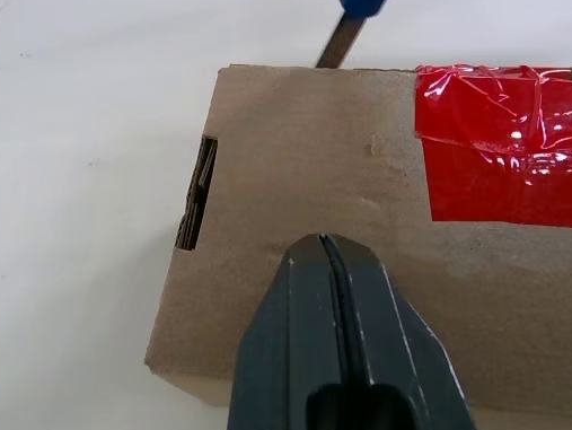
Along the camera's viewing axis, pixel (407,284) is ninety-five millimetres out.
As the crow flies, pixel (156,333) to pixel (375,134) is seventy-two millimetres.
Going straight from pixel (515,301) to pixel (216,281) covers sixty-three millimetres.
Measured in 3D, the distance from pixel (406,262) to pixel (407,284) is five millimetres.
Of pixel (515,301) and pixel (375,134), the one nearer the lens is pixel (515,301).
